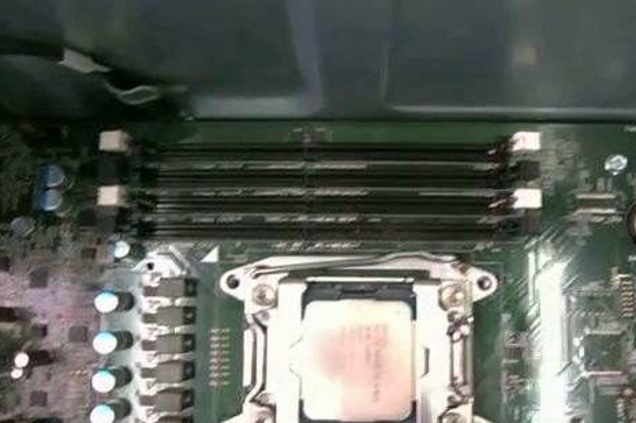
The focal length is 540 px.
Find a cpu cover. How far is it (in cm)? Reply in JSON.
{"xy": [266, 344], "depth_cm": 19.8}
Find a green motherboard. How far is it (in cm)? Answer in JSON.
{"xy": [627, 344], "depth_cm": 20.3}
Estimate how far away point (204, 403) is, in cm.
20.0
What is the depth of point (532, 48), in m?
0.157
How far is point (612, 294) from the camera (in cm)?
20.4
